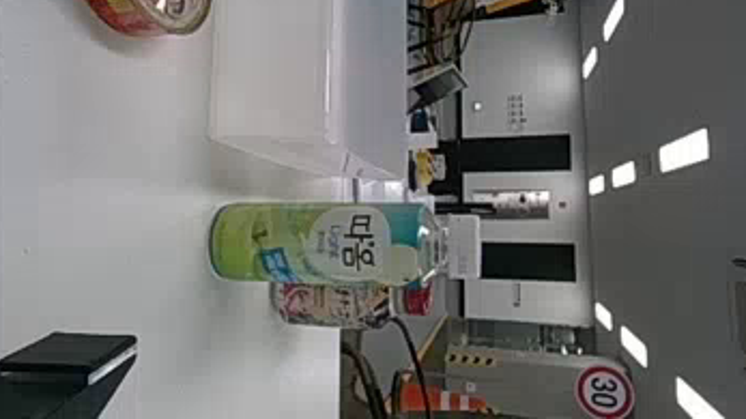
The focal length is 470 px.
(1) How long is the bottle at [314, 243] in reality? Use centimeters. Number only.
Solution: 15
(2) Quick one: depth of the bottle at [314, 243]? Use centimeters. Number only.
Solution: 28
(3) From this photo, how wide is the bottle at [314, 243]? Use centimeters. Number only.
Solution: 5
